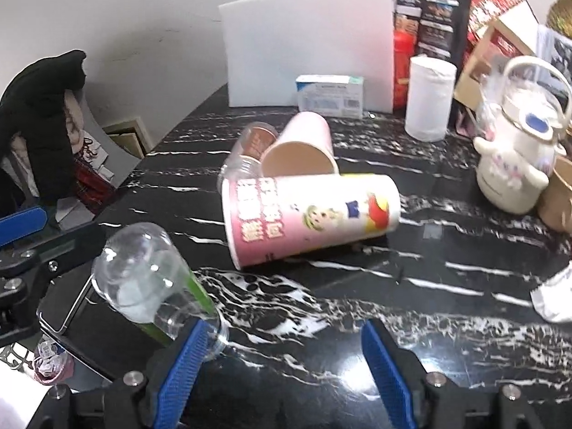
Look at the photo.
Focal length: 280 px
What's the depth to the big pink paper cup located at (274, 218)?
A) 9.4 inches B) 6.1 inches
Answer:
A) 9.4 inches
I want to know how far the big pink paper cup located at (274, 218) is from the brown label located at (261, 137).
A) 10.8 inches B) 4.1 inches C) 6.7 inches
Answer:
C) 6.7 inches
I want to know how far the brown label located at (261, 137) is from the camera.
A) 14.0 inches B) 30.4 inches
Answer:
A) 14.0 inches
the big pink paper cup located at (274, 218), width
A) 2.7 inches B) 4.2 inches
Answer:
A) 2.7 inches
